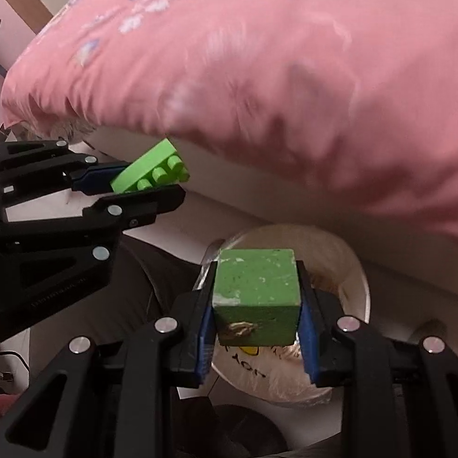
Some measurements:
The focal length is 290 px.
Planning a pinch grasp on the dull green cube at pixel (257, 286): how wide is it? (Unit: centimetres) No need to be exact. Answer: I'd say 3 centimetres.
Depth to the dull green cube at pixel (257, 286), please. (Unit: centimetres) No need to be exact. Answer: Maybe 10 centimetres.
